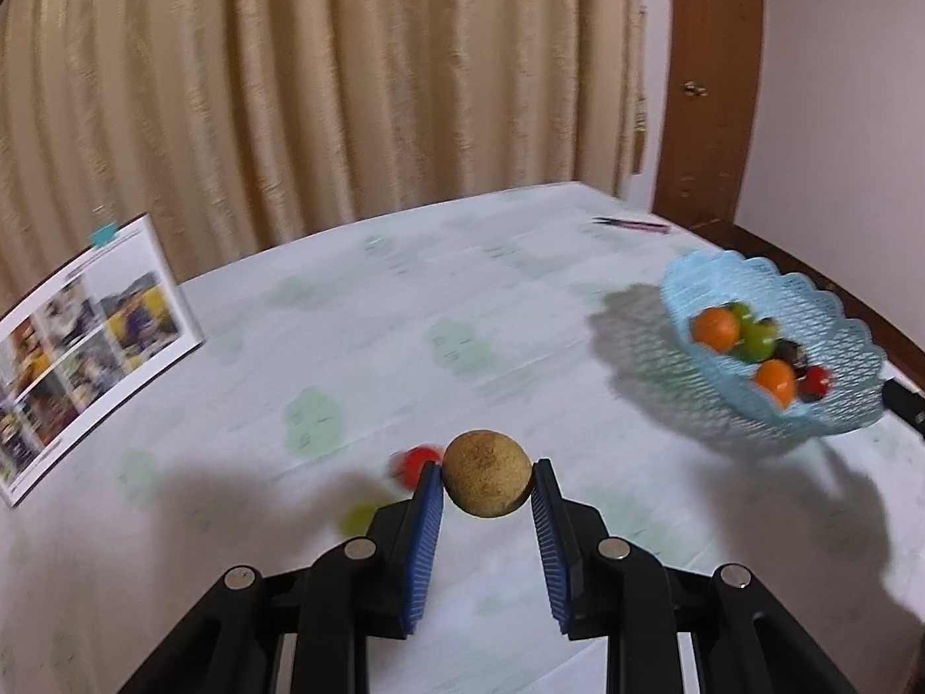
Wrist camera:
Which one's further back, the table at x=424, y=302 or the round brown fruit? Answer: the table
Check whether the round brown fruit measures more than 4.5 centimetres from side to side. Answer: no
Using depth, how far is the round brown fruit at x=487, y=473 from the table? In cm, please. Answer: approx. 26.9 centimetres
